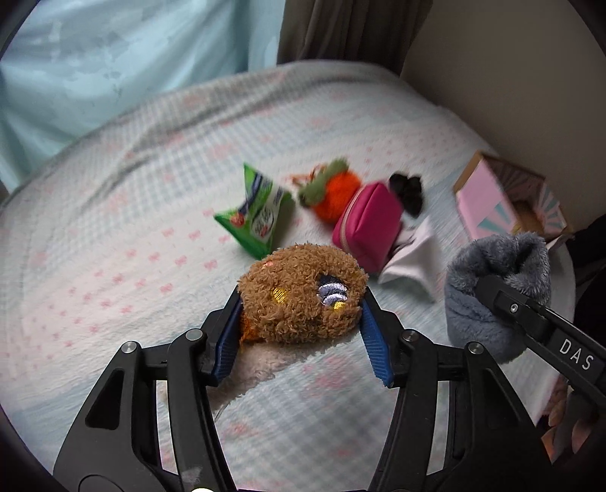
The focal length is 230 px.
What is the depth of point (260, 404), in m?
0.179
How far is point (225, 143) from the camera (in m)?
0.372
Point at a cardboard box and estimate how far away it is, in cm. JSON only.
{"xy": [502, 197], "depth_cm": 25.4}
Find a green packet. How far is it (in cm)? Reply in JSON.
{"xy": [251, 223], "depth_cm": 24.4}
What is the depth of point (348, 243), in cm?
24.3
